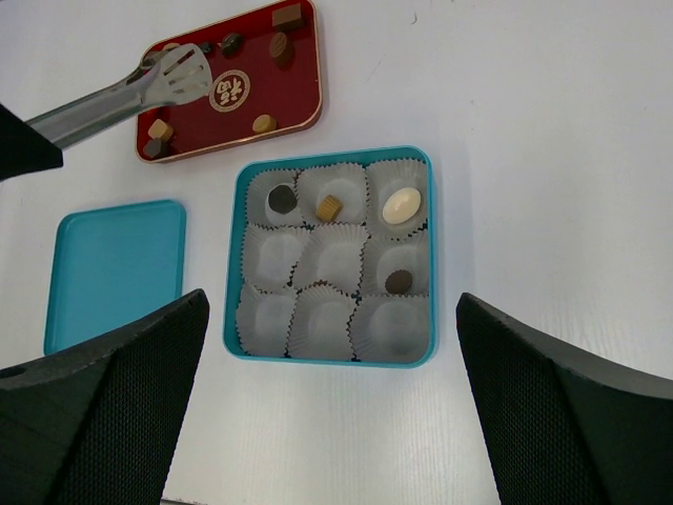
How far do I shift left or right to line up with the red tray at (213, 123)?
14.6 centimetres left
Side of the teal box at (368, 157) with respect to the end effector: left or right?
right
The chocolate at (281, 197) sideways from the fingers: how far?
5.6 centimetres left
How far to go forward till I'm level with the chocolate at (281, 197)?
23.0 centimetres
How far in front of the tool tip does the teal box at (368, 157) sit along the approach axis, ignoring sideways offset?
22.6 centimetres
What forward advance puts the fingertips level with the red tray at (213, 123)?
34.4 centimetres
